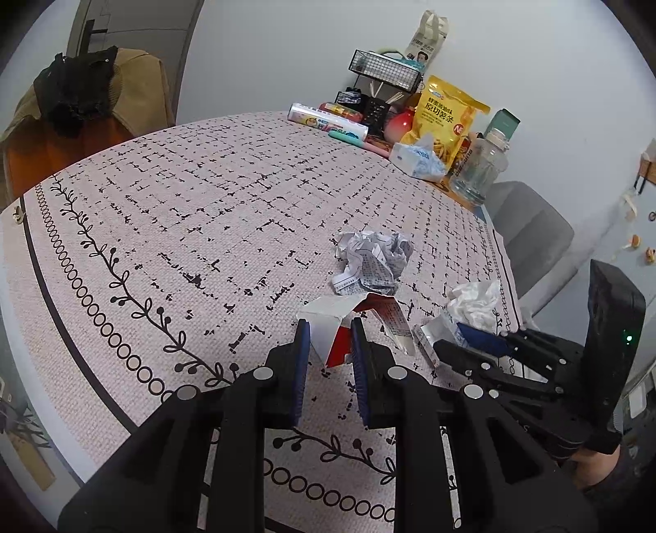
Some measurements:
Q: i need the depth for the patterned tablecloth at pixel column 185, row 213
Answer in a sentence. Write 'not visible' for anything that's not in the picture.
A: The estimated depth of the patterned tablecloth at pixel column 185, row 213 from the camera is 21.5cm.
Q: What is the depth value of the spot at pixel column 461, row 71? Answer in a sentence.
A: The camera sees the spot at pixel column 461, row 71 at a depth of 67.6cm.
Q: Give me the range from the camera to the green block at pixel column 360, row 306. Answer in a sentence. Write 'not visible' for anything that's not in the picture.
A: not visible
Q: Does this frame include the torn red-and-white carton?
A: yes
Q: Find the crumpled printed paper ball. Give the pixel, then the depth in cm. Write 'not visible' for anything that's not in the picture.
A: column 373, row 263, 19.0cm
Q: The crumpled white tissue at pixel column 476, row 304: more than 9.1cm from the lens or not? Write 'not visible' for anything that's not in the picture.
A: yes
